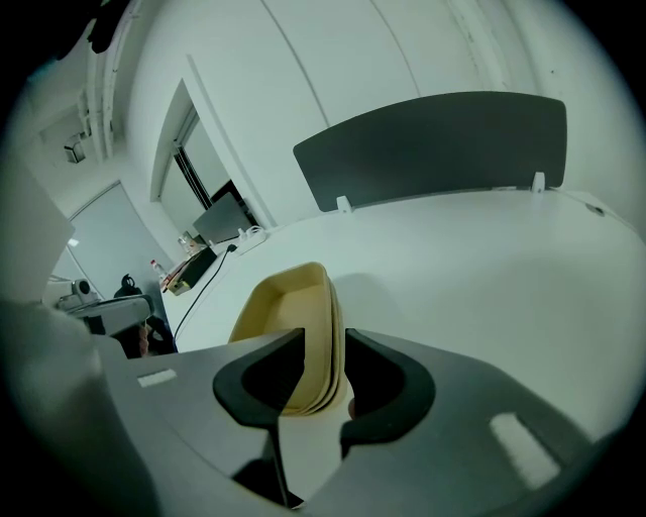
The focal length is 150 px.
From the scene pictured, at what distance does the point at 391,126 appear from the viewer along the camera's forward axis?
27.6 centimetres

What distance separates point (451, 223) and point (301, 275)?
30.5 centimetres

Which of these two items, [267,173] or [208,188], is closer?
[267,173]

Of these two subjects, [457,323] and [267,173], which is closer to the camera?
[457,323]

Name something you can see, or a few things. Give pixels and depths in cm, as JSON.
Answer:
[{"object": "grey divider panel", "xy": [433, 146], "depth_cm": 26.7}]

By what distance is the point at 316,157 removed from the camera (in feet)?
1.299

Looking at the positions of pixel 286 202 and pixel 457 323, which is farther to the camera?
pixel 286 202

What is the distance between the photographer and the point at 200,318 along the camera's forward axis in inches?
13.63

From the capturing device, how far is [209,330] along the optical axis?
292mm

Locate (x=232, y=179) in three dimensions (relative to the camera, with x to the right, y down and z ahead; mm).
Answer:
(-471, -396, 665)

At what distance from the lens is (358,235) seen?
35.0 centimetres

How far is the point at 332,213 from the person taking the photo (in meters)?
0.530

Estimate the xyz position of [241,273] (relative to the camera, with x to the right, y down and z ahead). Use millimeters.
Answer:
(-267, 55, 456)

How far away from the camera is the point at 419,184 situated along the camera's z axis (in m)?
0.343

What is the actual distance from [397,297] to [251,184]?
0.790m

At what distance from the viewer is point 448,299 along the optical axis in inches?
6.16

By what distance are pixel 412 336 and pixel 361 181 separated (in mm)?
397

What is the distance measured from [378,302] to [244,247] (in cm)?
58.3
